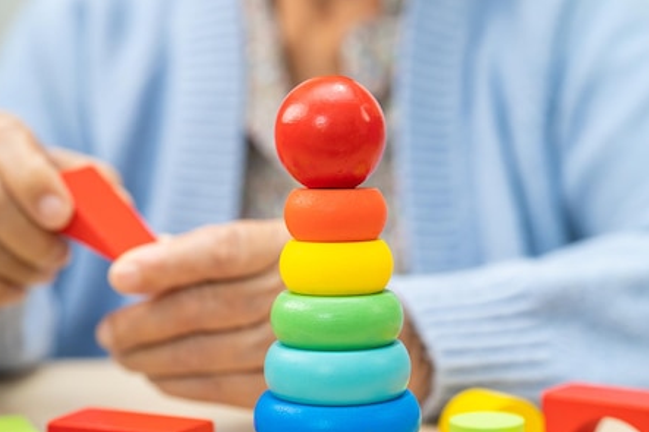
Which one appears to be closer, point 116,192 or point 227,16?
point 116,192

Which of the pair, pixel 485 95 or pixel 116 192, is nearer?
pixel 116 192

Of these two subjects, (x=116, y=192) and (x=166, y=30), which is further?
(x=166, y=30)

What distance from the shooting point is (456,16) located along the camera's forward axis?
116 centimetres

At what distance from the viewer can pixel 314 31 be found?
1.17m

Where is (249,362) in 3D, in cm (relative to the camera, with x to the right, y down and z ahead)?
(-5, 11, 71)

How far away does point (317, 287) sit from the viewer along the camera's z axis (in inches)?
17.4

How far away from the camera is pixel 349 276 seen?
0.44 m

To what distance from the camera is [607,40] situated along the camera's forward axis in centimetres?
112

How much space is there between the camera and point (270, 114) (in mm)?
1134

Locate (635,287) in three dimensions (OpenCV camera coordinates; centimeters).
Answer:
(25, 6, 81)

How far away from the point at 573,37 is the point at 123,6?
0.55 m

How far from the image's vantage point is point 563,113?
1136mm

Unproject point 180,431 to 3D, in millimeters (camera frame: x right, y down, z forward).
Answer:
(-77, 115, 527)

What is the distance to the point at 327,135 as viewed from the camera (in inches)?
17.2

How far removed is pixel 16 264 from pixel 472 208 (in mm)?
537

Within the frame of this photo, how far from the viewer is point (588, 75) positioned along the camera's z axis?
1115 millimetres

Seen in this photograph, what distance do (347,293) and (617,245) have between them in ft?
1.59

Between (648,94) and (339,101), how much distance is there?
71 centimetres

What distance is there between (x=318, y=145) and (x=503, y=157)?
73 cm

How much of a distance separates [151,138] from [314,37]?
233 millimetres
